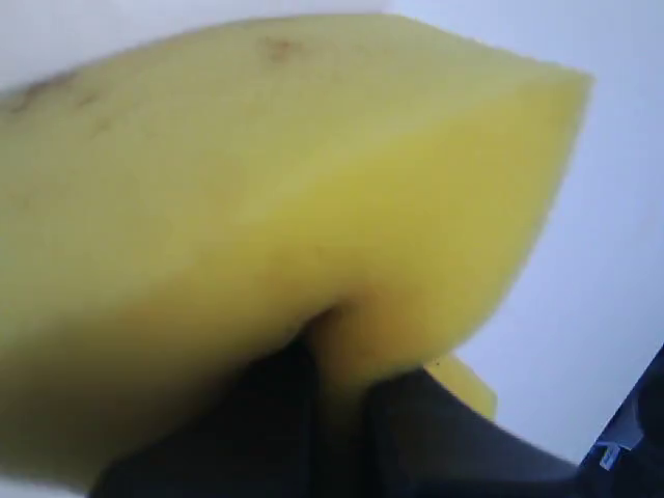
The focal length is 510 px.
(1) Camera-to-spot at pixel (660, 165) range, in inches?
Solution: 9.6 in.
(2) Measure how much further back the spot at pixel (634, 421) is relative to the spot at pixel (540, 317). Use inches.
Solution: 6.6 in.
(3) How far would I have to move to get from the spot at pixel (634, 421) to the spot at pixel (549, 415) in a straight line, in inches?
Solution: 6.0 in.
